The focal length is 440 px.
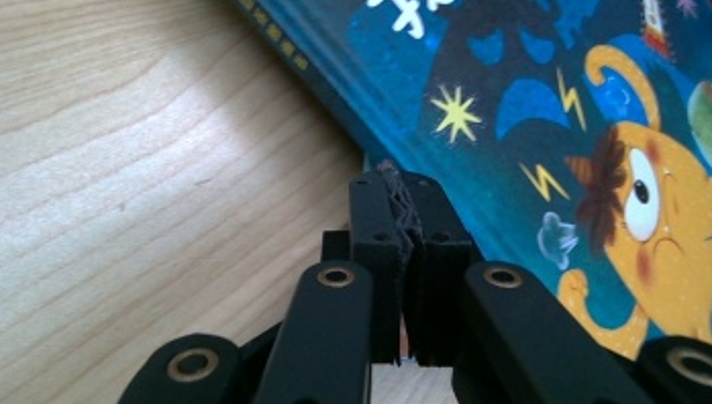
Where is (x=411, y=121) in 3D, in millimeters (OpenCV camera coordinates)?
(14, -21, 117)

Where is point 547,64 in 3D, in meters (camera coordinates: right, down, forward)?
(0.069, -0.050, 0.161)

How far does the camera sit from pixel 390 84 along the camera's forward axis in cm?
11.6

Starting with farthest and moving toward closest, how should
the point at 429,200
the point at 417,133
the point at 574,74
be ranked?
1. the point at 574,74
2. the point at 417,133
3. the point at 429,200

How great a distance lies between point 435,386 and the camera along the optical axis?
0.449ft

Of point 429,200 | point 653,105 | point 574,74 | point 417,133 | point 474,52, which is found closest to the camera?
point 429,200

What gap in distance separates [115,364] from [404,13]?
120 mm

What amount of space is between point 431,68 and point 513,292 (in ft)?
0.254

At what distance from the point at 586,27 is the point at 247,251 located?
0.157 meters

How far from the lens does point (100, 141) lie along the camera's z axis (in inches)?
4.25

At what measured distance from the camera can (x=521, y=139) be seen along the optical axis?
141 mm

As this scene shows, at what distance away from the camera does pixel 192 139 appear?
0.119m

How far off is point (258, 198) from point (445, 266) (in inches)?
2.48

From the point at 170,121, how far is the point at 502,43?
0.109 m

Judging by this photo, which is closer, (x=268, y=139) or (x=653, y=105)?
(x=268, y=139)

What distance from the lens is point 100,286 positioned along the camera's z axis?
10.1 centimetres

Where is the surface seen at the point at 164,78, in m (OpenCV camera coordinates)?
(-0.052, -0.034, 0.119)

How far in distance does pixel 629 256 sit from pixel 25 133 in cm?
18.9

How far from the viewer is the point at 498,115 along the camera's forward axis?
138 mm

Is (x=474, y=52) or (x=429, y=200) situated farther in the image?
(x=474, y=52)

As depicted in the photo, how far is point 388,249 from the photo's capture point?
7.9cm

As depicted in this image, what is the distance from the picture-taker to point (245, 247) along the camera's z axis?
11.9 cm

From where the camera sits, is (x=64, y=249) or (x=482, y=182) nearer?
(x=64, y=249)
